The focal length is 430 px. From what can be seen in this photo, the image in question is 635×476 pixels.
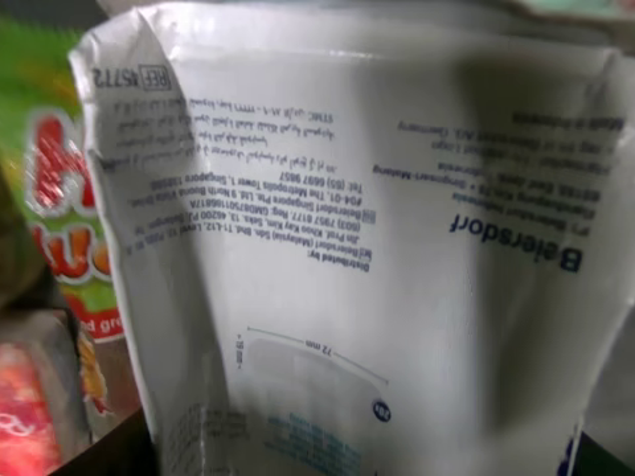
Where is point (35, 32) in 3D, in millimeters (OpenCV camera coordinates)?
(-80, -59, 128)

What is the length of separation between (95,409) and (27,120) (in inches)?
3.65

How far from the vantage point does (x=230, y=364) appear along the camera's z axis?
93 mm

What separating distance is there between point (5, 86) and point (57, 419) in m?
0.10

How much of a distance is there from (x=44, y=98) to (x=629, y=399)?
0.812 ft

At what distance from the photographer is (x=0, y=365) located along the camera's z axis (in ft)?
0.46

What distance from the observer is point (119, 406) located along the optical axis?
0.14 meters

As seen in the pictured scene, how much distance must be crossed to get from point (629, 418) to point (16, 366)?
9.65 inches

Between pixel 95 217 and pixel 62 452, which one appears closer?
pixel 95 217

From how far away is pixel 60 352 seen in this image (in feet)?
0.49

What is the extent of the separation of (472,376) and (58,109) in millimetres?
120

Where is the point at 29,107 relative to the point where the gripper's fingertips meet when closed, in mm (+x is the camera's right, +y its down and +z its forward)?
(-81, -68, 21)

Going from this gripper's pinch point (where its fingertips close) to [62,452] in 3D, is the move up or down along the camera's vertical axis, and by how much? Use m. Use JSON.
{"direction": "down", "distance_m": 0.040}

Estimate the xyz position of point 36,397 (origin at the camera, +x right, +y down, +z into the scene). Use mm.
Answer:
(-90, 51, 144)

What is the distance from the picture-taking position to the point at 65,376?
5.88 inches

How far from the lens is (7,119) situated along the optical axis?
0.12 m

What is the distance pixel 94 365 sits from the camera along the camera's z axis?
13.6 centimetres

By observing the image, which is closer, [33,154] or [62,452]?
[33,154]

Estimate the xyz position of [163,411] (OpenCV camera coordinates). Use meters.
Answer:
(-0.026, 0.029, 0.074)

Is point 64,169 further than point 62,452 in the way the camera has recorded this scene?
No

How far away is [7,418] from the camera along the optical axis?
0.472ft

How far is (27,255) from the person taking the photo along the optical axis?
14.8 cm

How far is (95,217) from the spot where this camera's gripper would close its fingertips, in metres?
0.08

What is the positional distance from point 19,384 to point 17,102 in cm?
8.6
